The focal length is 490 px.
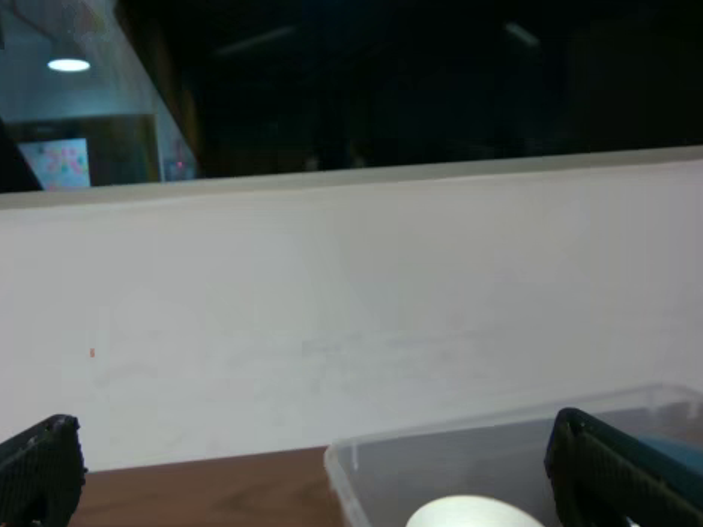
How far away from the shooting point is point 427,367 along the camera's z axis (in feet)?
2.244

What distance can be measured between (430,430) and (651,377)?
1.573ft

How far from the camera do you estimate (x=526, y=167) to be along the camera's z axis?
685 mm

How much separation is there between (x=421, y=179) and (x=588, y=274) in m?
0.278

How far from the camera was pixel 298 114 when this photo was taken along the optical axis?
0.702 metres

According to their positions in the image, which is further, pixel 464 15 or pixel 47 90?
pixel 464 15

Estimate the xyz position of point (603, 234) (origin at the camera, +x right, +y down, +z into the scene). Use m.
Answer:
(0.344, -0.039, 0.704)

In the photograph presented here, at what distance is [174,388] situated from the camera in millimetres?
616

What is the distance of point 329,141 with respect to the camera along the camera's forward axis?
0.717m

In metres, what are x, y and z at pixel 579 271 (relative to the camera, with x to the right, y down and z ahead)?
(0.313, 0.011, 0.707)

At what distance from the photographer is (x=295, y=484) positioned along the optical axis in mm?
591

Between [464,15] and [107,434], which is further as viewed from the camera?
[464,15]

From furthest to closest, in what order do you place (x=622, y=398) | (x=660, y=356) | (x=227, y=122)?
(x=660, y=356)
(x=227, y=122)
(x=622, y=398)

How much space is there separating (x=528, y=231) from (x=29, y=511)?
67.3 cm

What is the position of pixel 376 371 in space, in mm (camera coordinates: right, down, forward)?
(32, 147, 669)

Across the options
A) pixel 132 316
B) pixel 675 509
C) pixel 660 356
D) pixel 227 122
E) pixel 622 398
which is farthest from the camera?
pixel 660 356

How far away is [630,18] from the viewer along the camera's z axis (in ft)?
2.561

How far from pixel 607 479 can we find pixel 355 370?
60.3cm

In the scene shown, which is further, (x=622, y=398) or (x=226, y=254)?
(x=226, y=254)

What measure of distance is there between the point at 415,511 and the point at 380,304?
25.9 centimetres

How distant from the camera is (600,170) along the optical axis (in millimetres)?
686

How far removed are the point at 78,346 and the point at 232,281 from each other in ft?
0.687

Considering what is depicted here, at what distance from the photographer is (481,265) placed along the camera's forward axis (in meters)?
0.673
